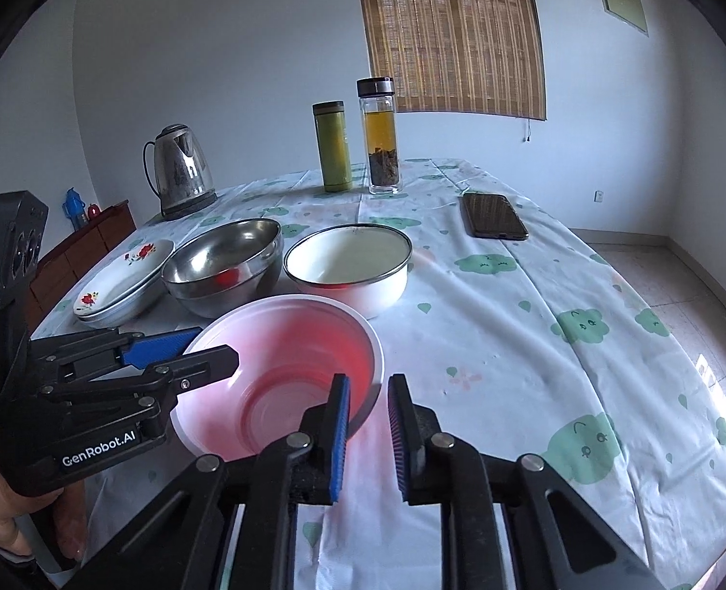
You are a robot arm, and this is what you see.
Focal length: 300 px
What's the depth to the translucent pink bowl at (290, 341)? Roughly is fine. ~0.2 metres
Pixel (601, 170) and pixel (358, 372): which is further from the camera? pixel (601, 170)
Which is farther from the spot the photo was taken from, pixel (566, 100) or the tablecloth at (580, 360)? pixel (566, 100)
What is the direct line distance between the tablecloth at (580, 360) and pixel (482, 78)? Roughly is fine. ~2.0 metres
